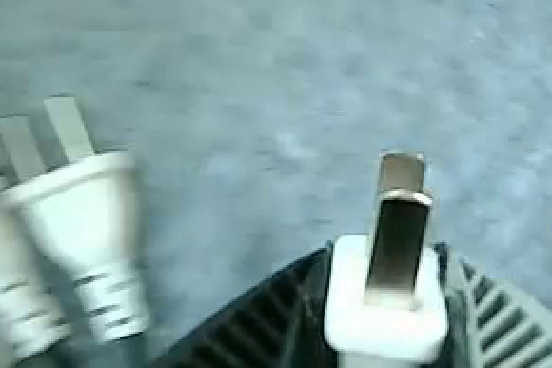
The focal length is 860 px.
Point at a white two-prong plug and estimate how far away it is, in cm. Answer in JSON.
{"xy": [78, 204], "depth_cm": 17.4}
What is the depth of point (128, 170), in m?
0.176
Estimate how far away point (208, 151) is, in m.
0.172
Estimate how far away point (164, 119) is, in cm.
17.3
